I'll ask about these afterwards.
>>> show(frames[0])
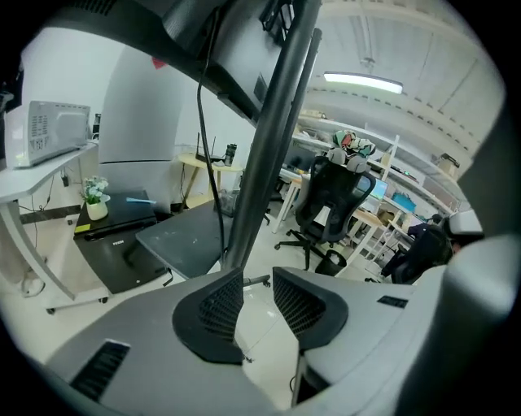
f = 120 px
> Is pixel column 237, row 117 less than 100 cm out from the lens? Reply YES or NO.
NO.
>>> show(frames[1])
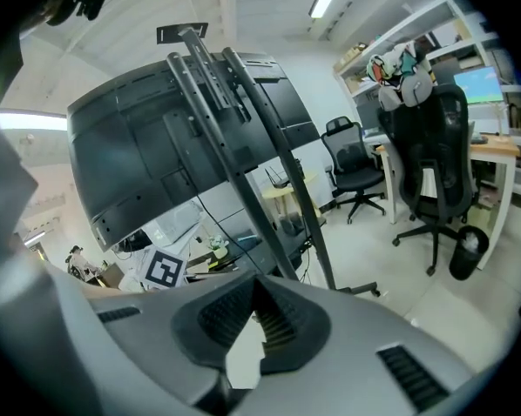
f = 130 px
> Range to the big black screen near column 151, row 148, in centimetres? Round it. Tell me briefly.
33 cm, roughly.
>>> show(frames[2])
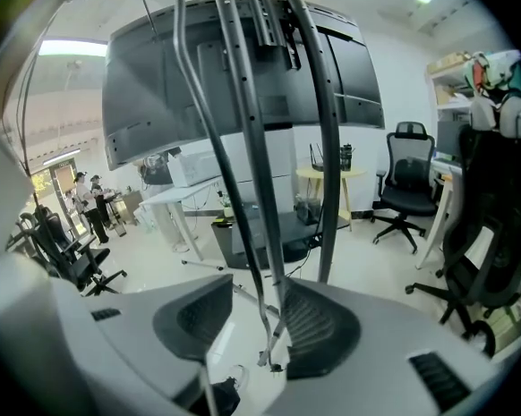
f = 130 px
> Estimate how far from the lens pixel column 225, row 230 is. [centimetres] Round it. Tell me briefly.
It's 97 cm away.
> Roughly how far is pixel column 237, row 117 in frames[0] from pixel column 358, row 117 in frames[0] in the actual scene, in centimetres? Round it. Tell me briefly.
Roughly 284 cm.
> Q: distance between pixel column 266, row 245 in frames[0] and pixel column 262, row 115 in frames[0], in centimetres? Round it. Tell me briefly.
Looks like 131 cm.
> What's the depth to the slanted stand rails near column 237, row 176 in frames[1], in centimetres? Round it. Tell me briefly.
The slanted stand rails near column 237, row 176 in frames[1] sits about 36 cm away.
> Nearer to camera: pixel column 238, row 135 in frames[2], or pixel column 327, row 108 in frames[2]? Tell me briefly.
Pixel column 327, row 108 in frames[2] sits closer.
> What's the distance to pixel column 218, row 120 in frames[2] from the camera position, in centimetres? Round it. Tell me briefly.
About 33 cm.
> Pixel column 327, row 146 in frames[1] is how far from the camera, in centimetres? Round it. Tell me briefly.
Roughly 155 cm from the viewpoint.
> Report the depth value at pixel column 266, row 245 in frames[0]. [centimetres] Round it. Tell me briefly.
The camera is 134 cm from pixel column 266, row 245 in frames[0].
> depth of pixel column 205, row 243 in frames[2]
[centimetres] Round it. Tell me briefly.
Pixel column 205, row 243 in frames[2] sits about 164 cm away.
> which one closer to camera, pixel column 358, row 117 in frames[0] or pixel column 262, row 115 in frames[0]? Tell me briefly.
Pixel column 262, row 115 in frames[0] sits closer.
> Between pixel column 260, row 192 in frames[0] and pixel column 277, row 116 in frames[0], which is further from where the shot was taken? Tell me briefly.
Pixel column 260, row 192 in frames[0] is further away.
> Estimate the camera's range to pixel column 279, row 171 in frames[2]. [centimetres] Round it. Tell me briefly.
Pixel column 279, row 171 in frames[2] sits about 118 cm away.
